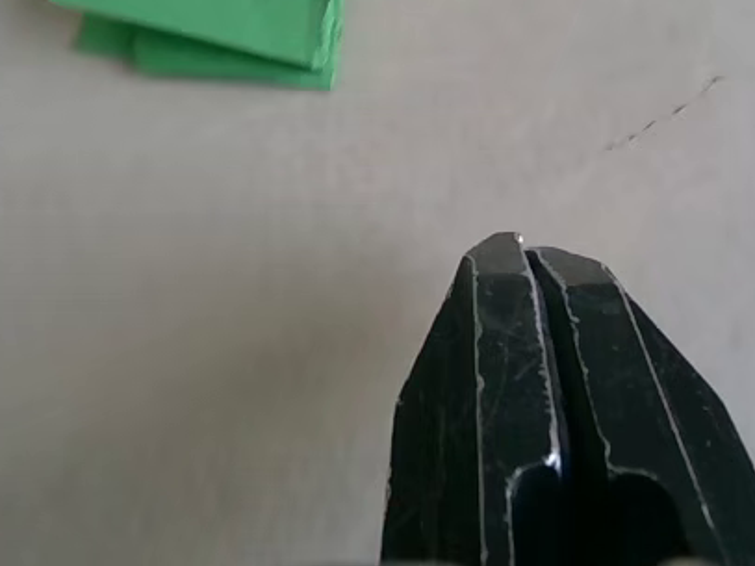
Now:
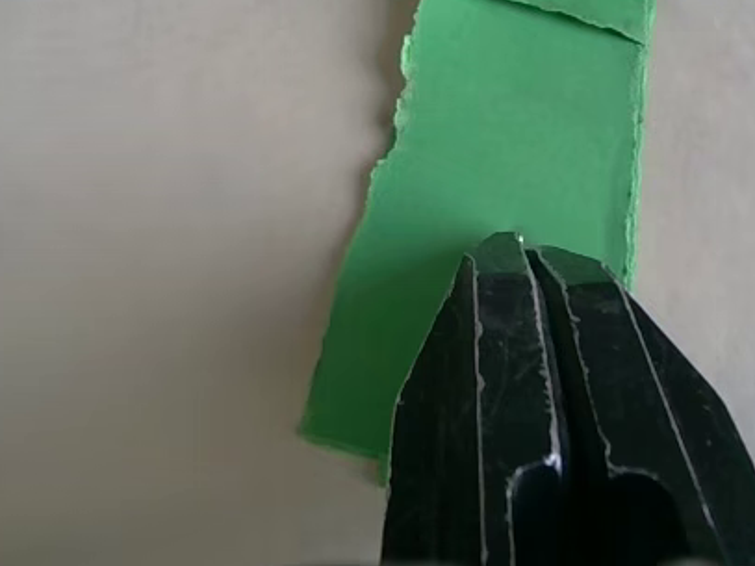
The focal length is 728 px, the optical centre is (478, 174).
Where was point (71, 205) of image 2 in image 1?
out of view
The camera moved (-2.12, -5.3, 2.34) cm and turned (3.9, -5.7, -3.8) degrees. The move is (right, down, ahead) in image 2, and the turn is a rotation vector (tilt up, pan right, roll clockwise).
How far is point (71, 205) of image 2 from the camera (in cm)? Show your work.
Match in image 1: out of view, so can't triangulate
Depth by eye ≈ 10.1 cm
